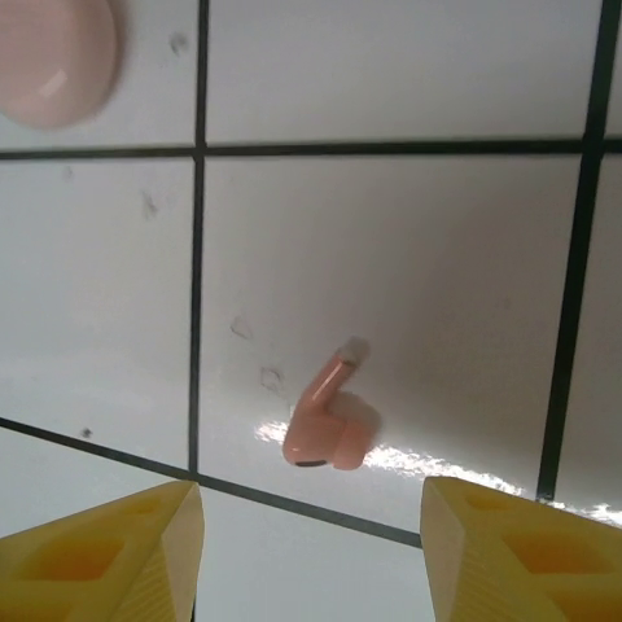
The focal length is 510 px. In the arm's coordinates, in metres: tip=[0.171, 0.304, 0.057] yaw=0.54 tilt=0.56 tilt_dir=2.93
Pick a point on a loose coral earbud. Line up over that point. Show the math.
Loose coral earbud: at (320, 421)
Where the gripper would land: (384, 430)
Offset right in the picture ~ -0.018 m
Offset up in the picture ~ 0.001 m
Picture right, in the arm's axes = (cos(yaw), sin(yaw)) = (cos(0.54), sin(0.54)) = (0.858, 0.514)
Picture up, in the arm's axes = (-sin(yaw), cos(yaw)) = (-0.514, 0.858)
Move = offset right * picture right + offset up * picture up = -0.018 * (0.858, 0.514) + 0.001 * (-0.514, 0.858) = (-0.016, -0.008) m
New position = tip + move = (0.171, 0.304) + (-0.016, -0.008) = (0.155, 0.296) m
Distance to move = sqrt((-0.016)**2 + (-0.008)**2) = 0.018 m
Lined up to begin with (within 0.02 m)? 0.018 < 0.02, so yes
